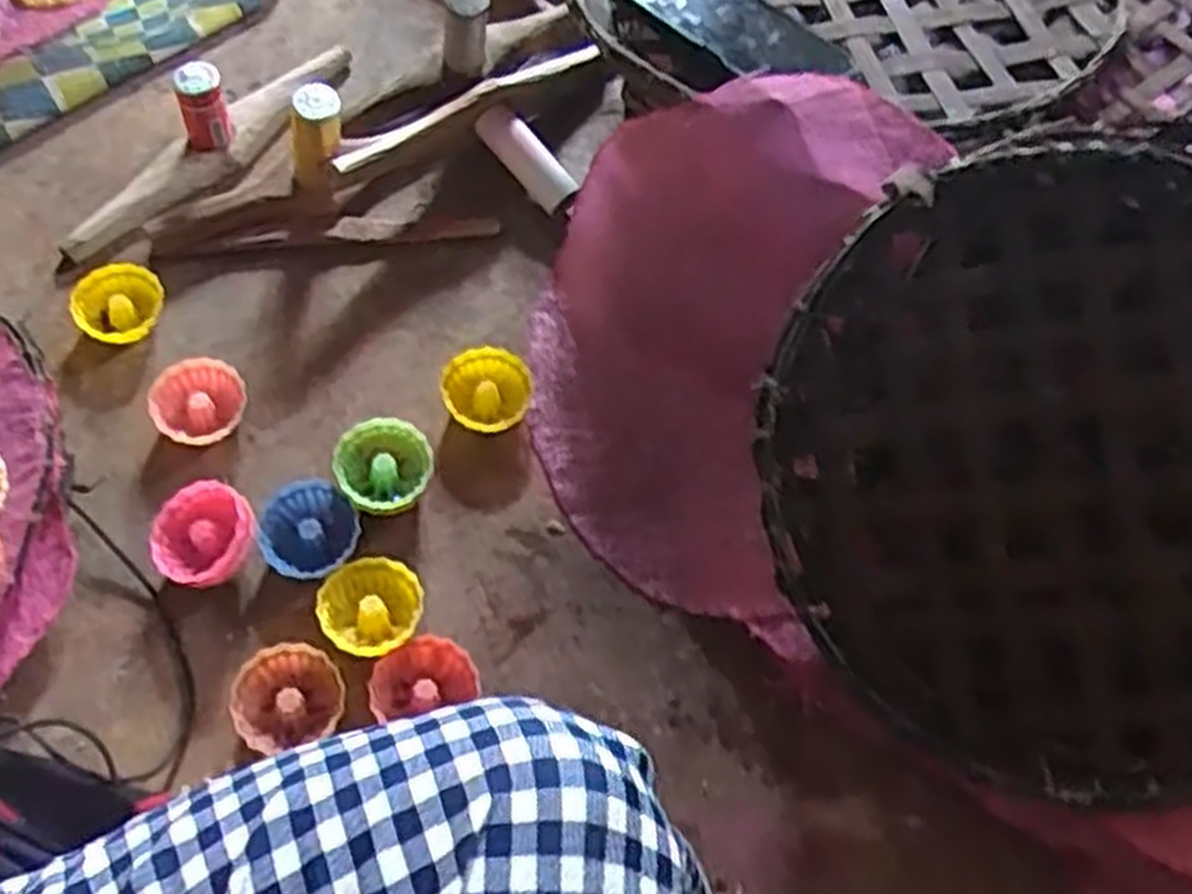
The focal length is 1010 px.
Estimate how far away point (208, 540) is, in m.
0.62
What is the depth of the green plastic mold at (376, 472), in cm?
66.7
